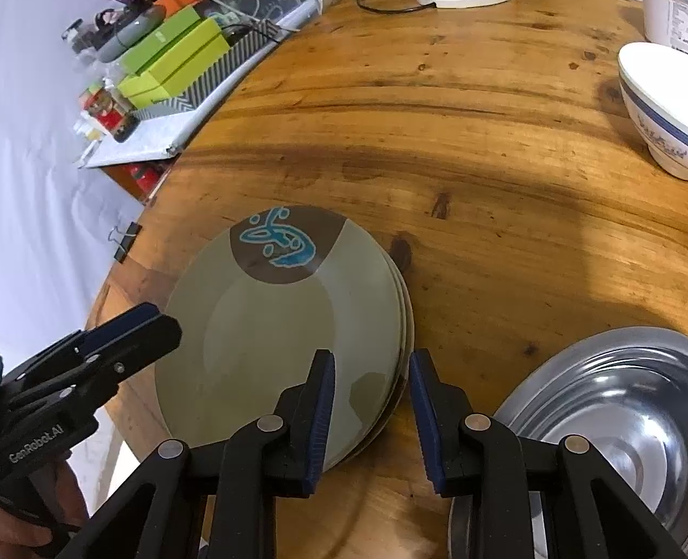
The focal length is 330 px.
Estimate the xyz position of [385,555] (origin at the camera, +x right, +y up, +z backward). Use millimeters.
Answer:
(17, -131, -116)

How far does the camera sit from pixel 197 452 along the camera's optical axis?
0.07 metres

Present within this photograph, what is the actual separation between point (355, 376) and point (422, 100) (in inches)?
8.53

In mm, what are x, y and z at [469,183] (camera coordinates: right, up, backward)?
(75, 58, -184)

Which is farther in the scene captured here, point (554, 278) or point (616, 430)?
point (554, 278)

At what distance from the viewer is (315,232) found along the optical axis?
0.17 metres

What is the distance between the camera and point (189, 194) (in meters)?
0.31

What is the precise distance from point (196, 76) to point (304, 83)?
27.0 centimetres

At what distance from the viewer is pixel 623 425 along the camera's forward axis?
0.09 meters

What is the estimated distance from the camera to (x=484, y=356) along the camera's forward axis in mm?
142

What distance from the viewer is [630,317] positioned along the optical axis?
116 millimetres

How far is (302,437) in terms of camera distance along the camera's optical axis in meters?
0.08

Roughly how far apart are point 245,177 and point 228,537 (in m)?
0.28

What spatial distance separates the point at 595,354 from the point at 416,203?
0.13 metres

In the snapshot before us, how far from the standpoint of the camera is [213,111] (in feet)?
1.49

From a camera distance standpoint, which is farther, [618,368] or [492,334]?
[492,334]

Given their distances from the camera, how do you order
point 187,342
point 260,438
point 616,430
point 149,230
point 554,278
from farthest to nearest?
point 149,230
point 187,342
point 554,278
point 616,430
point 260,438

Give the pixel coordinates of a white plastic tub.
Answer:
(681,15)
